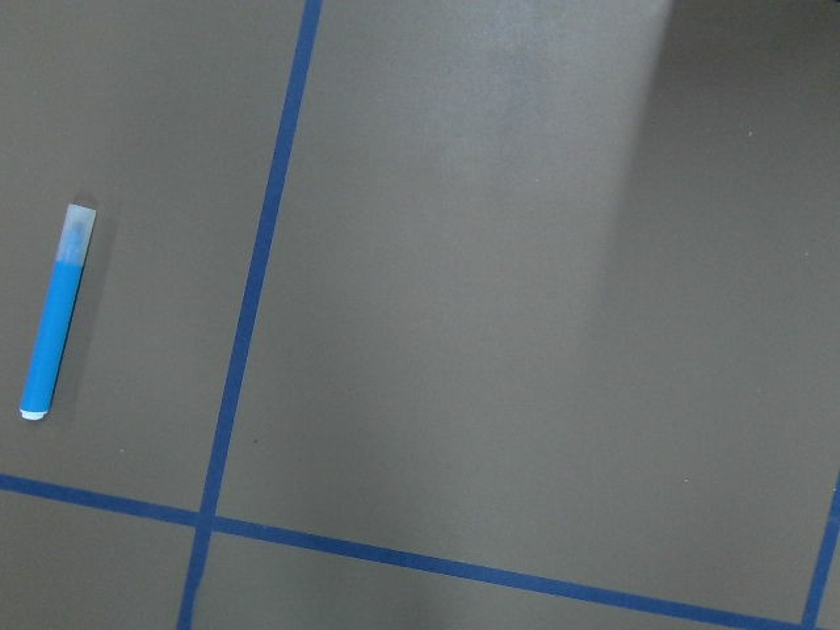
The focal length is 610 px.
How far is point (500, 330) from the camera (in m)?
0.383
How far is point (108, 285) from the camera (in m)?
0.375
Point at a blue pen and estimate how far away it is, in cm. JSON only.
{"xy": [80, 217], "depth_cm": 36.2}
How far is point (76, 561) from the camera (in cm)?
38.3
